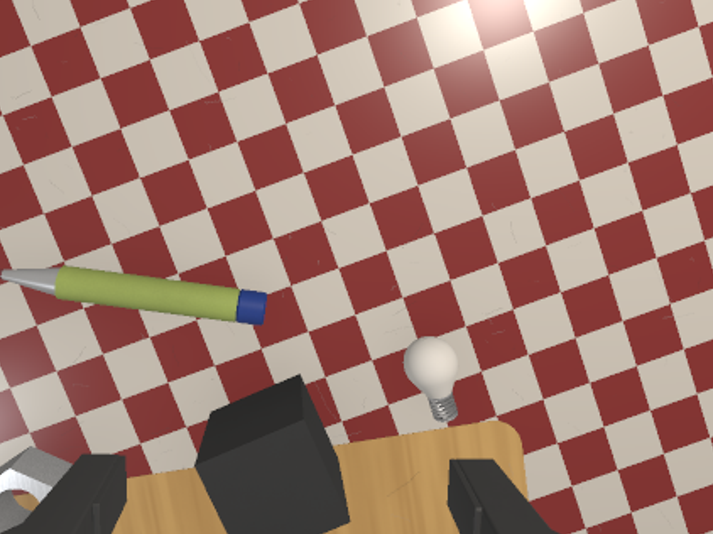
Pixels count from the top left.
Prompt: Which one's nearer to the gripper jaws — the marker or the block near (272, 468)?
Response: the block

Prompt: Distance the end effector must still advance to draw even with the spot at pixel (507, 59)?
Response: 15.3 cm

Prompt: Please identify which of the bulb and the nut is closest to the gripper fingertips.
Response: the bulb

